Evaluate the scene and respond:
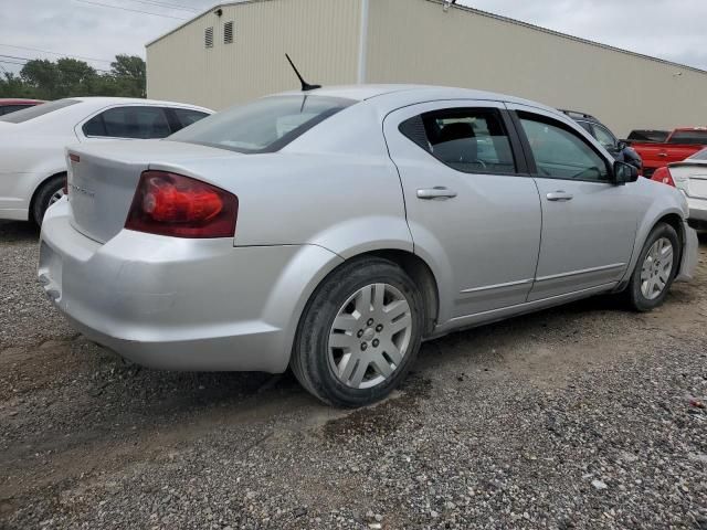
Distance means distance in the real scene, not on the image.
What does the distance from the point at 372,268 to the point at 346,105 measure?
2.70 ft

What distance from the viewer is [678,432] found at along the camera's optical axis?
8.67 ft

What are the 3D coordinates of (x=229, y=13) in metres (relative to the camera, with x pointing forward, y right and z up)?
(18.72, -3.96, 8.02)

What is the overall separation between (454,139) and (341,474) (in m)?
1.77

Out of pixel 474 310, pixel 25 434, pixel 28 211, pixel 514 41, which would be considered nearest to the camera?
pixel 25 434

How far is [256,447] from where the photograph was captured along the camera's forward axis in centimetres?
242

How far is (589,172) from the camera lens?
3752 millimetres

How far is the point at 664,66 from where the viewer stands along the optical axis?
24.5 meters

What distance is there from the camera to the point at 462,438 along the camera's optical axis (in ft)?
8.27

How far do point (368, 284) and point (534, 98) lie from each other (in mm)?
17872

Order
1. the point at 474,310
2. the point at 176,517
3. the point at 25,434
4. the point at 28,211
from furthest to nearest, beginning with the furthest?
the point at 28,211 > the point at 474,310 > the point at 25,434 > the point at 176,517

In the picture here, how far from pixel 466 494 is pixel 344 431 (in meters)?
0.62

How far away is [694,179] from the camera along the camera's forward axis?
22.0 ft

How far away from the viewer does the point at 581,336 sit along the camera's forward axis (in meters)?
3.87

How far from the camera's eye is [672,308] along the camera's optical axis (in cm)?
458

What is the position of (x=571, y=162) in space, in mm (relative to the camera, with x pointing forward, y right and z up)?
(3686, 1370, 642)

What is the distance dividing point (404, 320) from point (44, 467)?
1611 mm

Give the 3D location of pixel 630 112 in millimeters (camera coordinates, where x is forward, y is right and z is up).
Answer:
(23172, 10926, 6041)

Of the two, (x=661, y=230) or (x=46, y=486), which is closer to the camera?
(x=46, y=486)

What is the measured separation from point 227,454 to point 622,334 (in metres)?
2.81

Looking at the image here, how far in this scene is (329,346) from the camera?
8.32 ft

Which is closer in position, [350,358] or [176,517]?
[176,517]
